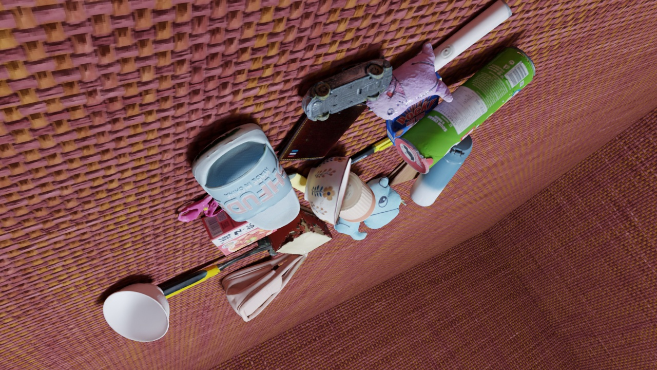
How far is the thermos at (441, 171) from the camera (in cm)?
103.0
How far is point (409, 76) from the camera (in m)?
0.600
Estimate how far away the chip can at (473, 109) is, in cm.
73.6
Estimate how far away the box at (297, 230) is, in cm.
96.2
